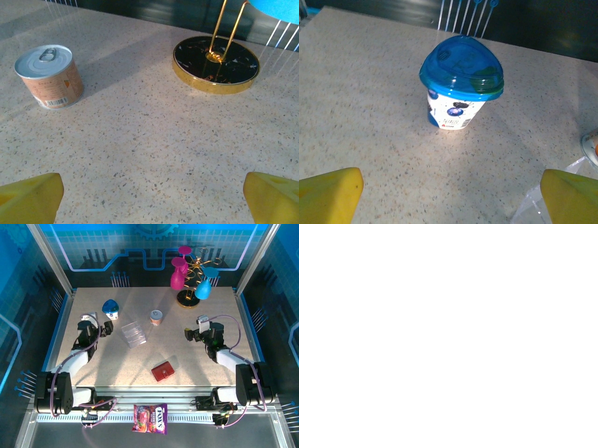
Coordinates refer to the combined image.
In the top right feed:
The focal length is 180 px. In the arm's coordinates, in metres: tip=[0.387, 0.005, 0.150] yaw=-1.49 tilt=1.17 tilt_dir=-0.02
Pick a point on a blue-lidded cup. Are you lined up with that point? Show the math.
Blue-lidded cup: at (460, 84)
Going straight down, the gripper lands at: (422, 220)
Gap right in the picture ≈ 0.018 m
Gap up in the picture ≈ 0.113 m
Picture right, in the arm's axes = (cos(yaw), sin(yaw)) = (cos(-1.49), sin(-1.49)) = (0.081, -0.997)
Picture up, in the arm's axes = (-sin(yaw), cos(yaw)) = (0.997, 0.081)
Move = gap right · picture right + gap up · picture up = 0.018 · (0.081, -0.997) + 0.113 · (0.997, 0.081) = (0.114, -0.009) m
Target = tip + move = (0.387, 0.005) + (0.114, -0.009) = (0.501, -0.004) m
Distance to move = √(0.114² + (-0.009)²) = 0.114 m
Lined up (within 0.02 m)? 0.114 ≥ 0.02, so no
